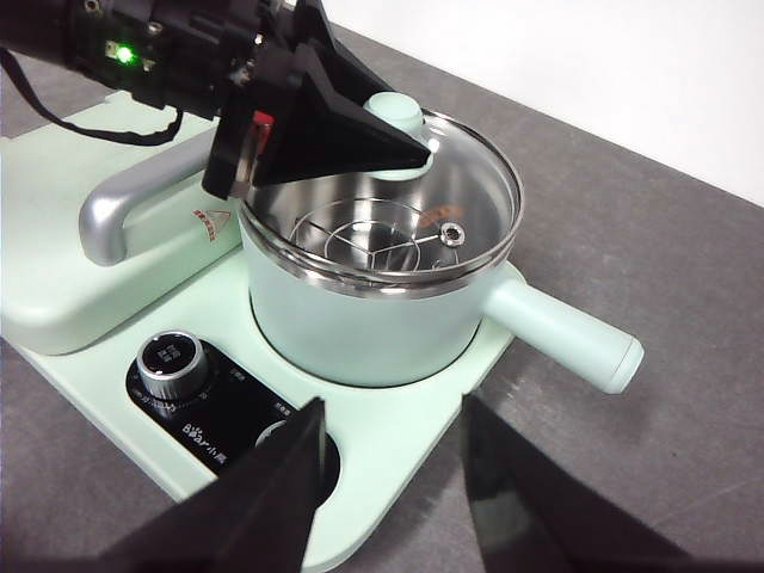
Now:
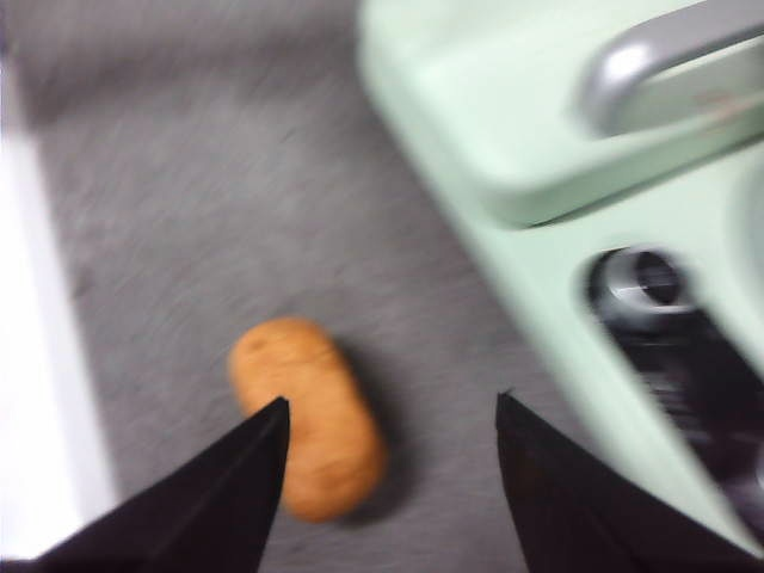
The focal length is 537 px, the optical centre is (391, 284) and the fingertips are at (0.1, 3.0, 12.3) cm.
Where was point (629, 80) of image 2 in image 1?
[109, 221]
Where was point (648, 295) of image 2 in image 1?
[172, 367]
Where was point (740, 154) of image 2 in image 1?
[249, 242]
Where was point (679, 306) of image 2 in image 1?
[193, 363]
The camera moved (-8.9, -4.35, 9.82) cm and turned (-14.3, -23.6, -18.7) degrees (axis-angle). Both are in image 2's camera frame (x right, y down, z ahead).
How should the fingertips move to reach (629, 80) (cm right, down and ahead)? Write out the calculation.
In image 1: (109, 221)
Lens distortion: small
Corrected for the turn = (109, 221) rotated by (14.3, 23.6, 18.7) degrees = (393, 42)
Shift in x = 393 − 629 = -236 px
Pixels from centre = 393 − 391 = 2 px
Depth = (focal length × move right − pixels from centre × move ahead) / shift = (537 × (-8.9) − 2 × 9.82) / (-236) = (-4779.3 − 19.64) / (-236) = -4798.94 / (-236) = 20.3 cm
Right of the camera = (x − centre x) × depth / focal length = (629 − 391) × 20.3 / 537 = 9.0 cm
Down from the camera = (y − centre y) × depth / focal length = (80 − 284) × 20.3 / 537 = -7.7 cm
Offset = (right, down, depth) − fingertips = (9.0, -7.7, 20.3) − (0.1, 3.0, 12.3) = (8.9, -10.7, 8.0) cm
Is that point where the fingertips would close? no
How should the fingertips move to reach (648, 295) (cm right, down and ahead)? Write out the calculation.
In image 1: (172, 367)
Lens distortion: small
Corrected for the turn = (172, 367) rotated by (14.3, 23.6, 18.7) degrees = (409, 197)
Shift in x = 409 − 648 = -239 px
Pixels from centre = 409 − 391 = 18 px
Depth = (focal length × move right − pixels from centre × move ahead) / shift = (537 × (-8.9) − 18 × 9.82) / (-239) = (-4779.3 − 176.76) / (-239) = -4956.06 / (-239) = 20.7 cm
Right of the camera = (x − centre x) × depth / focal length = (648 − 391) × 20.7 / 537 = 9.9 cm
Down from the camera = (y − centre y) × depth / focal length = (295 − 284) × 20.7 / 537 = 0.4 cm
Offset = (right, down, depth) − fingertips = (9.9, 0.4, 20.7) − (0.1, 3.0, 12.3) = (9.8, -2.6, 8.4) cm
Is that point where the fingertips would close? no
